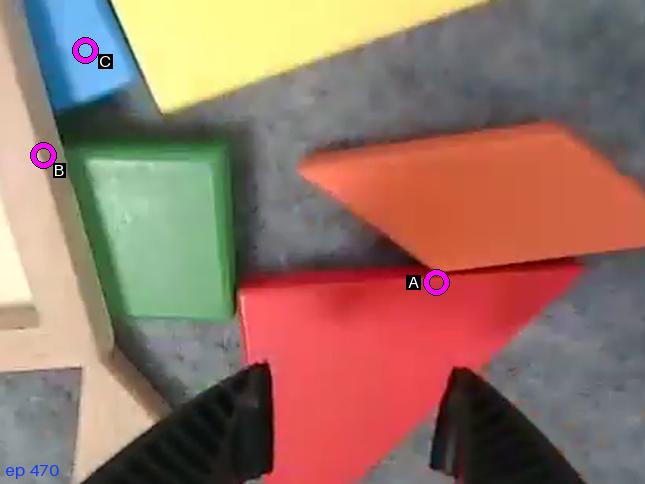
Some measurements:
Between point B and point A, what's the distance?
0.078 m

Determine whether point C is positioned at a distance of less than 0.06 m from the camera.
No

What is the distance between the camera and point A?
0.142 m

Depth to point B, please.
0.128 m

